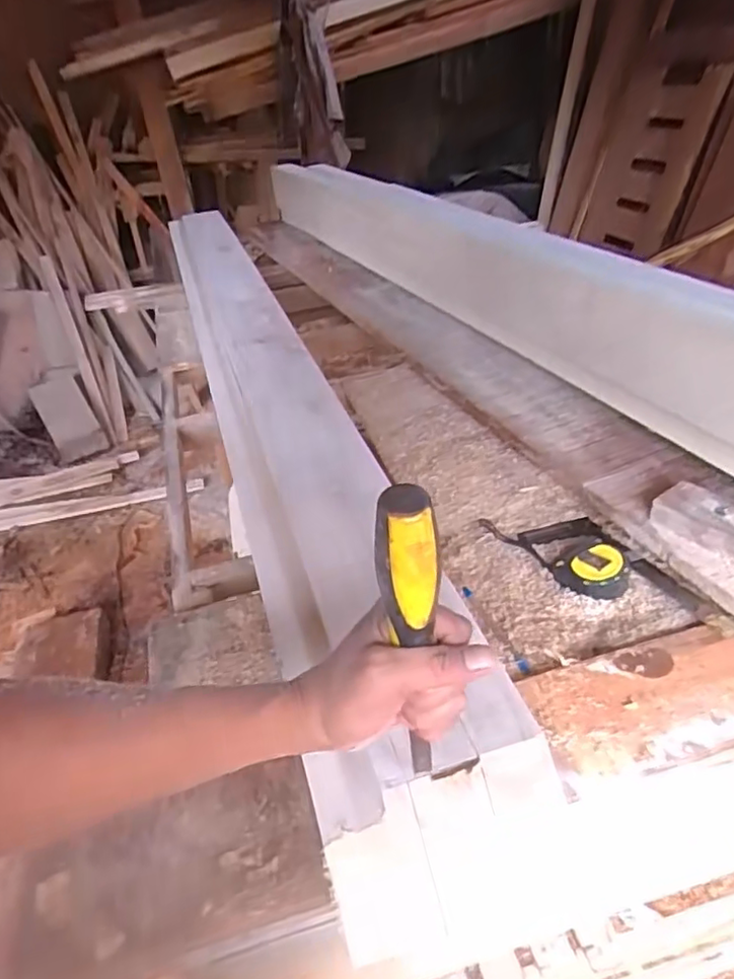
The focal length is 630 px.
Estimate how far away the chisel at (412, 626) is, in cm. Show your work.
Endpoints: (415, 484), (415, 773)
True span ≈ 16.4 cm
Apparent span = 773 − 484 = 289 px
Distance from the camera = focal length × true span ÷ apparent span = 630 × 16.4 ÷ 289 = 35.8 cm
